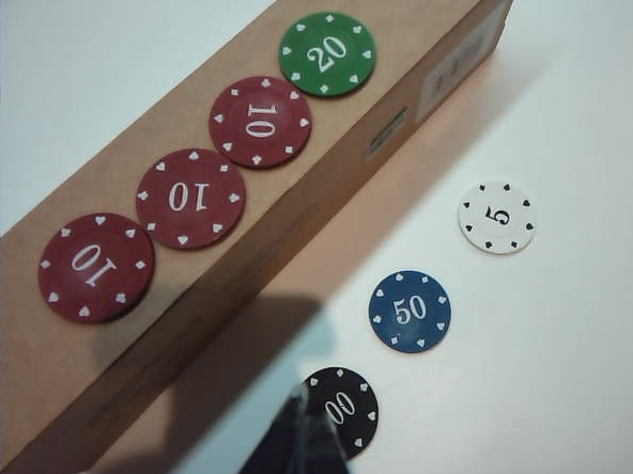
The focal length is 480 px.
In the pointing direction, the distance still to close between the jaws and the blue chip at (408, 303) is 11.8 cm.
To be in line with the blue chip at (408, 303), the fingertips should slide 3.6 cm right.
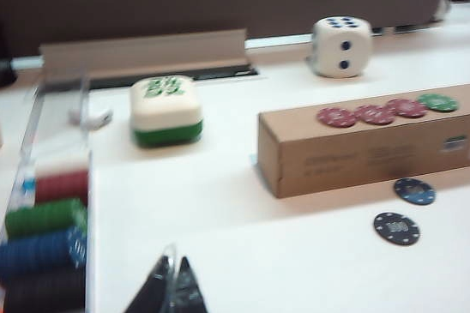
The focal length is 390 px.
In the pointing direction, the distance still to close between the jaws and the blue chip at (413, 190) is 24.5 cm.
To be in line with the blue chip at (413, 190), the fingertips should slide 21.1 cm right.
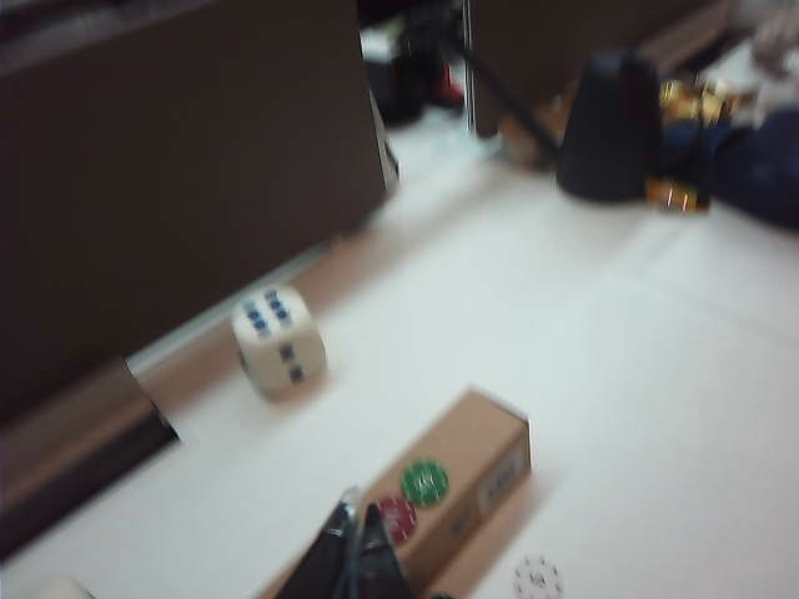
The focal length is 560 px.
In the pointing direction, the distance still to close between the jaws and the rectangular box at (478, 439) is 29.6 cm.
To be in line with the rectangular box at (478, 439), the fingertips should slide 6.4 cm right.
